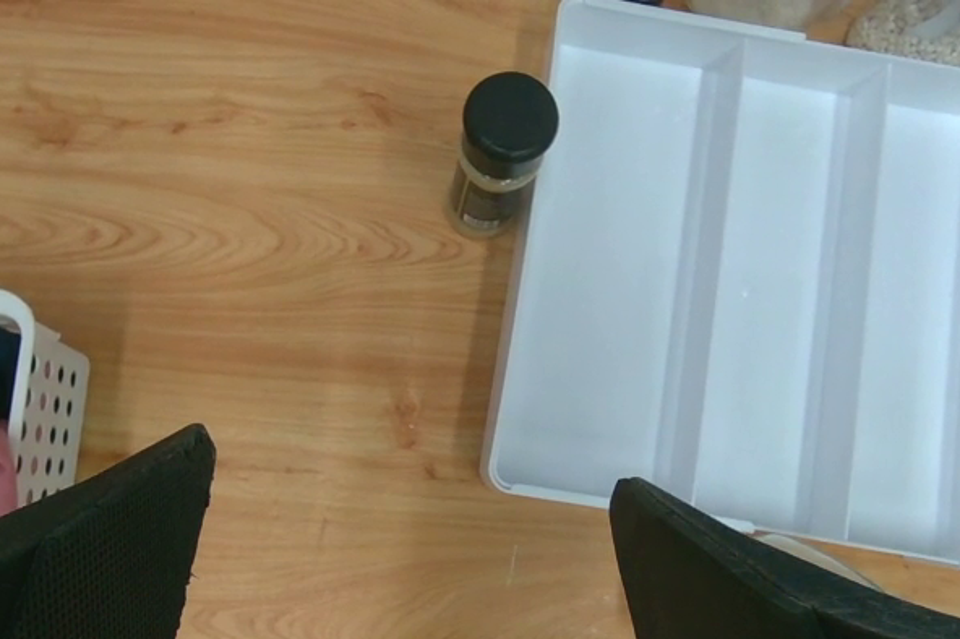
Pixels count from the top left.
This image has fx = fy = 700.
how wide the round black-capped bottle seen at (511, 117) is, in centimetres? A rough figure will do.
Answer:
3 centimetres
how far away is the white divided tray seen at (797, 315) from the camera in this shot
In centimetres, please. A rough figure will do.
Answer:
39 centimetres
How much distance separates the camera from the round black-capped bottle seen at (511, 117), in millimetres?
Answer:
294 millimetres
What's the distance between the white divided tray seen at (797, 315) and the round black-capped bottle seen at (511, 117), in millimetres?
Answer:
214 millimetres
